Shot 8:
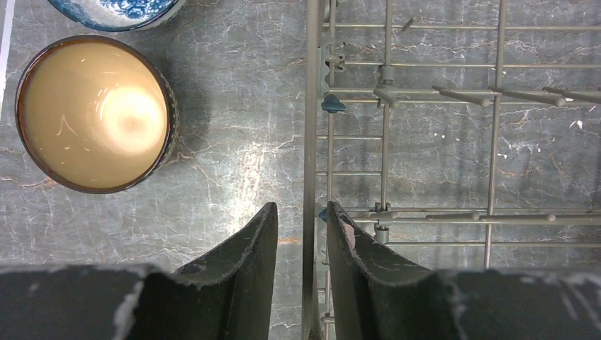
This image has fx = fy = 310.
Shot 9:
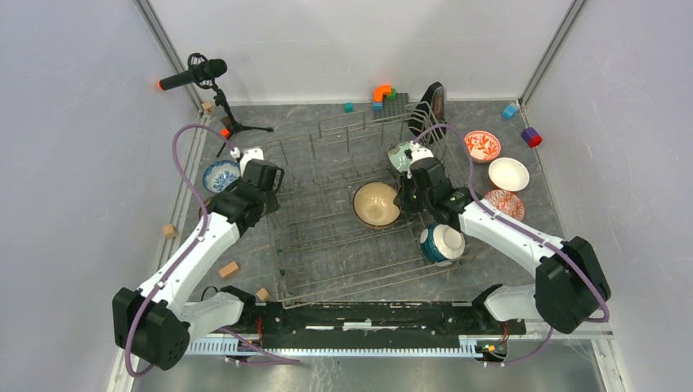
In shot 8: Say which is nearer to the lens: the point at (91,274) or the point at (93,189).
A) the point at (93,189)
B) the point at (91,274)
B
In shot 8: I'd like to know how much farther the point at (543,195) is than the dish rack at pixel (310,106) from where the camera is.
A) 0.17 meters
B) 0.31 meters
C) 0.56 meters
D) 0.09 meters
A
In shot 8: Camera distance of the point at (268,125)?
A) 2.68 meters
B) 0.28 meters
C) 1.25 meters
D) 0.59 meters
B
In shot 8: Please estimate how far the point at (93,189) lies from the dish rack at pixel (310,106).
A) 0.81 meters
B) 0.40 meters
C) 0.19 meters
C
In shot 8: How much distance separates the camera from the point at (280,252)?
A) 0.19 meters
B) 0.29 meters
B
